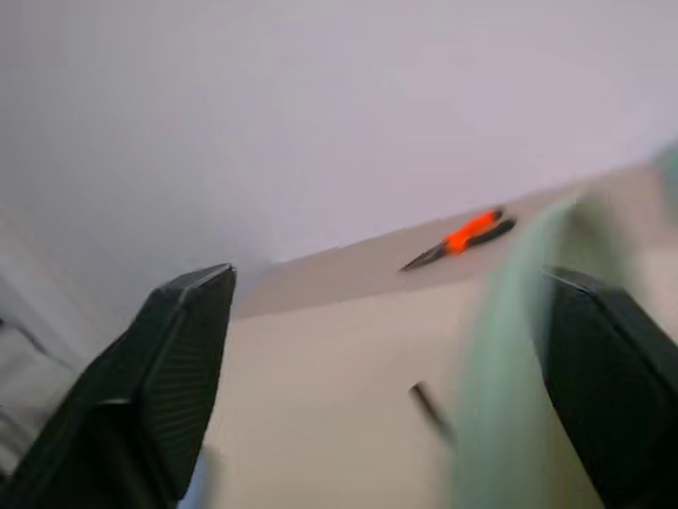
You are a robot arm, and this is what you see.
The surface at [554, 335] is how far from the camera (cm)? ~8.1 centimeters
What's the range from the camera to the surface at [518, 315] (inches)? ~3.3 inches
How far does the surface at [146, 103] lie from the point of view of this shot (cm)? ~80.1 centimeters
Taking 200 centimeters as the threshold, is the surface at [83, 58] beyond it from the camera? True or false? false
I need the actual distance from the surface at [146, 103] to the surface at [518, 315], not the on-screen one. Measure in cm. ~87.3 centimeters
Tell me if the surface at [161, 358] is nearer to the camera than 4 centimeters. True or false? false
